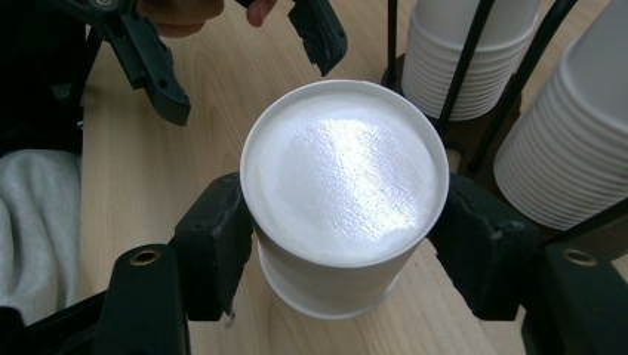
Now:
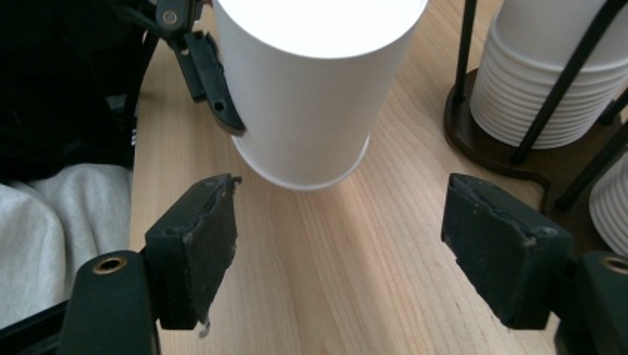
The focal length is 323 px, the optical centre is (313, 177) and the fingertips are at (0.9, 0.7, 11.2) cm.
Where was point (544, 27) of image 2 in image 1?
[449, 12]
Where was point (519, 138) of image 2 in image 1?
[439, 111]
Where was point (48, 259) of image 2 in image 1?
out of view
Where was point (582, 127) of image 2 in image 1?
[490, 101]
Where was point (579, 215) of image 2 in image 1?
[486, 174]
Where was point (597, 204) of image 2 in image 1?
[498, 165]
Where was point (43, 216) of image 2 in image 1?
out of view
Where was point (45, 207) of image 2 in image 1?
out of view
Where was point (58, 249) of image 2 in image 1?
[4, 231]
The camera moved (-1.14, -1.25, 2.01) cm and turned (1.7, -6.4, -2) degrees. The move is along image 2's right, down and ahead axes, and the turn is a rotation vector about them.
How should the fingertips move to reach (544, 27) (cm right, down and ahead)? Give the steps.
Match in image 1: (449, 12)
Lens distortion: small
Without the rotation = (449, 12) rotated by (-1.7, 6.4, 2) degrees = (497, 21)
Disparity in x = 497 - 544 = -47 px
Pixels from centre = 497 - 313 = 184 px
Depth = (focal length * move right - pixels from centre * move ahead) / disparity = (323 * (-1.14) - 184 * 2.01) / (-47) = (-368.22 - 369.84) / (-47) = -738.06 / (-47) = 15.7 cm
Right of the camera: about 11.4 cm
Down from the camera: about -7.4 cm
From the fingertips = (right, down, depth) - fingertips = (11.4, -7.4, 15.7) - (0.9, 0.7, 11.2) = (10.5, -8.1, 4.5) cm
Between the fingers? no
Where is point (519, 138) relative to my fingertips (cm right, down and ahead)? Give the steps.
Match in image 1: (439, 111)
Lens distortion: small
Without the rotation = (439, 111) rotated by (-1.7, 6.4, 2) degrees = (484, 123)
Disparity in x = 484 - 519 = -35 px
Pixels from centre = 484 - 313 = 171 px
Depth = (focal length * move right - pixels from centre * move ahead) / disparity = (323 * (-1.14) - 171 * 2.01) / (-35) = (-368.22 - 343.71) / (-35) = -711.93 / (-35) = 20.3 cm
Right of the camera: about 13.1 cm
Down from the camera: about -2.5 cm
From the fingertips = (right, down, depth) - fingertips = (13.1, -2.5, 20.3) - (0.9, 0.7, 11.2) = (12.2, -3.2, 9.1) cm
Between the fingers? no
